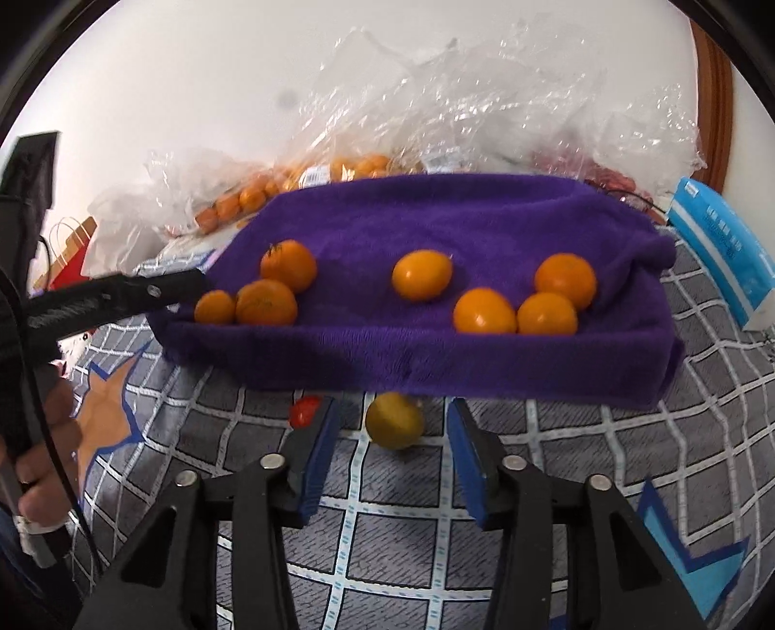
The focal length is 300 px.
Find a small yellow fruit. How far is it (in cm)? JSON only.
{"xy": [394, 416], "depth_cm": 12.9}
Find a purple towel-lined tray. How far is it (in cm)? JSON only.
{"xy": [356, 335], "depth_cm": 14.1}
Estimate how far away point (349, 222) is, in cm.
28.4
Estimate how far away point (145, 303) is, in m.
0.109
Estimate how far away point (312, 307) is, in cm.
20.7
